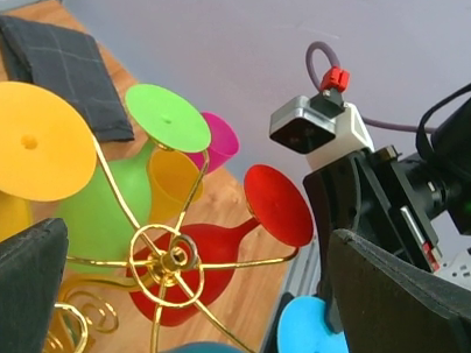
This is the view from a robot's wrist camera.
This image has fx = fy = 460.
In the left-right direction, the rack hub at x=162, y=256 is displaced from the claw by 2 centimetres left.
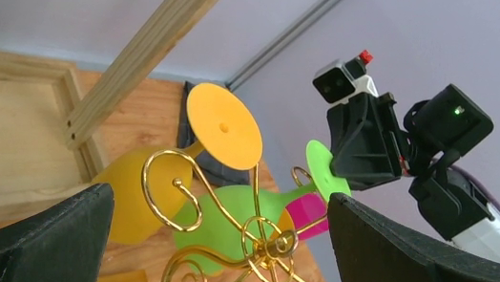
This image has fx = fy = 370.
In the left-right direction, the wooden post is displaced from the claw by 6 centimetres left.
